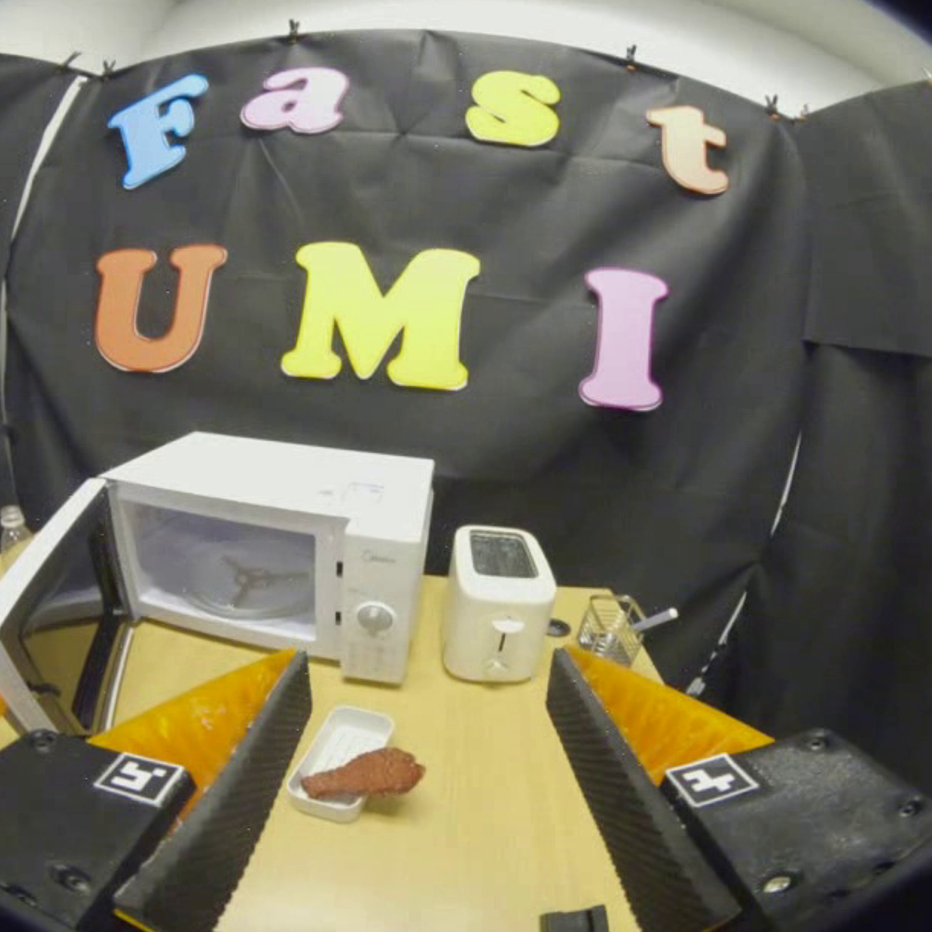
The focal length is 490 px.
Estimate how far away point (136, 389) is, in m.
0.874
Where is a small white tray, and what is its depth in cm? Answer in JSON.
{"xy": [333, 748], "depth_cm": 43.4}
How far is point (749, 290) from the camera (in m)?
0.771
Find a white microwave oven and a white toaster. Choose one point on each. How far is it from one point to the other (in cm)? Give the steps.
White microwave oven: pixel (348, 494), depth ≈ 57.3 cm
White toaster: pixel (496, 603), depth ≈ 55.4 cm
Gap in the image plane ≈ 22.8 cm
Depth gap = 57.3 − 55.4 = 1.9 cm
Total distance = √(gap in the image plane² + depth gap²) = √(22.8² + 1.9²) = 22.9 cm
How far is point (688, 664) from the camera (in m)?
1.051
